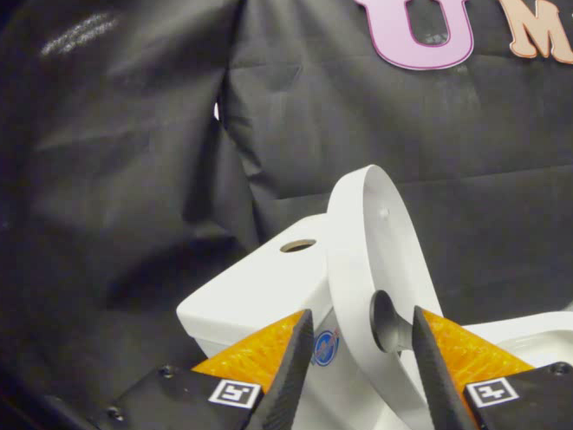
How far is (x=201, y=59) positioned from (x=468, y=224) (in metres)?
0.80

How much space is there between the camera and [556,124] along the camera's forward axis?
49.9 centimetres

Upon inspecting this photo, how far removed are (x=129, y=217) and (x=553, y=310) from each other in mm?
1282

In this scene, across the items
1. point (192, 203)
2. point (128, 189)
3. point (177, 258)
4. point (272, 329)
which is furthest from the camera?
point (192, 203)

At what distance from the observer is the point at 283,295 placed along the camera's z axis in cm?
22.5

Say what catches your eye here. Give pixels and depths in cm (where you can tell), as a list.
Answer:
- tank [250,289]: 24.7 cm
- toilet lid [367,263]

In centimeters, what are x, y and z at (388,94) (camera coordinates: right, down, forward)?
(22.8, -33.6, 59.2)

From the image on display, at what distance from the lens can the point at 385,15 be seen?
523 mm

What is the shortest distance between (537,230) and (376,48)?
74.5 cm

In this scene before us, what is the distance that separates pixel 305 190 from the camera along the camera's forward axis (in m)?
0.67

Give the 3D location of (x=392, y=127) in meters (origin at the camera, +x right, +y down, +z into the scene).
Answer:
(0.241, -0.242, 0.610)

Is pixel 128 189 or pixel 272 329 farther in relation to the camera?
pixel 128 189

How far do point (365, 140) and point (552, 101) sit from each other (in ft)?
1.99

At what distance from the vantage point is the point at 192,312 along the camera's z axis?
22.5cm

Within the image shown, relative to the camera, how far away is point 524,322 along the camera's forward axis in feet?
1.16

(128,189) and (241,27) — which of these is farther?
(241,27)

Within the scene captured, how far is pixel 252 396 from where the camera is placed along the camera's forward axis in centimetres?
6.8

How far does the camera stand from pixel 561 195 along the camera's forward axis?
0.54 m
